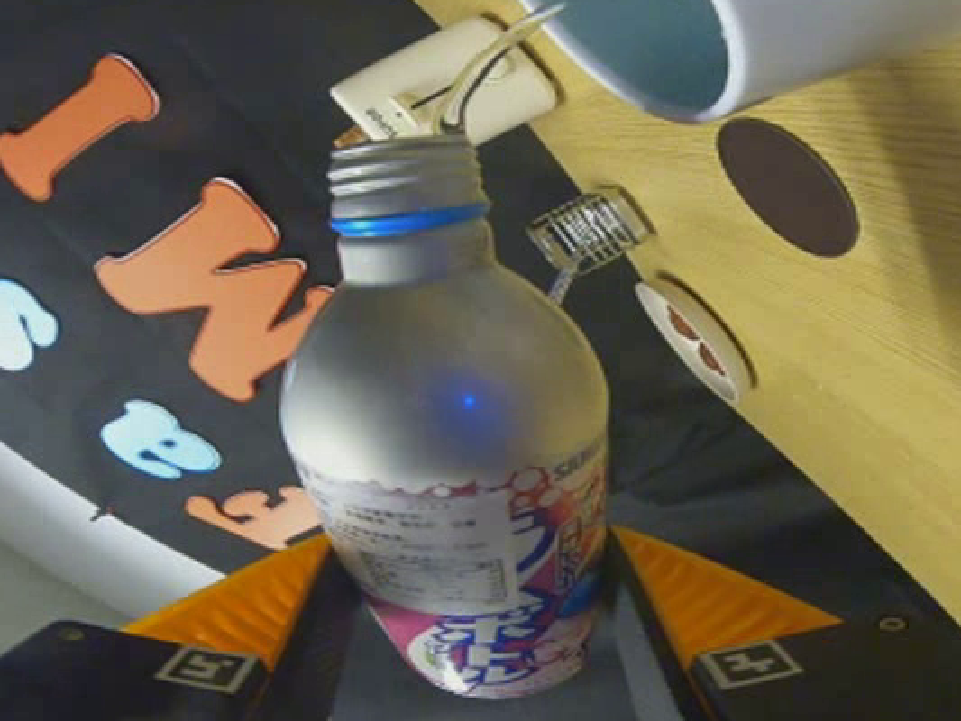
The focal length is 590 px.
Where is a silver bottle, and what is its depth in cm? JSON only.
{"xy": [442, 392], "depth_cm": 9.5}
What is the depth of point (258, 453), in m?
1.06
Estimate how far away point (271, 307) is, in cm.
90.0
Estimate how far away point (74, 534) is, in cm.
138.9
